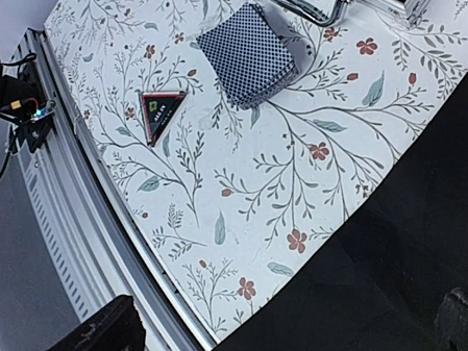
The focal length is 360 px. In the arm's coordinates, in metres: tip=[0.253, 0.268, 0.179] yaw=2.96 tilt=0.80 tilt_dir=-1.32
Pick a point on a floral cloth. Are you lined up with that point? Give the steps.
Floral cloth: at (240, 192)
Spot straight below the gripper: (380, 261)
Error right in the picture ~ -0.118 m
Error up in the picture ~ 0.060 m
Picture right, in the arm's axes = (cos(yaw), sin(yaw)) = (cos(2.96), sin(2.96)) = (-0.984, 0.181)
Picture up, in the arm's axes = (-sin(yaw), cos(yaw)) = (-0.181, -0.984)
Move = error right * picture right + error up * picture up = -0.118 * (-0.984, 0.181) + 0.060 * (-0.181, -0.984) = (0.105, -0.080) m
Target = tip + move = (0.253, 0.268) + (0.105, -0.080) = (0.358, 0.188) m
Distance to move = sqrt(0.105**2 + (-0.080)**2) = 0.132 m
Lined up (within 0.02 m)? 0.132 >= 0.02, so no
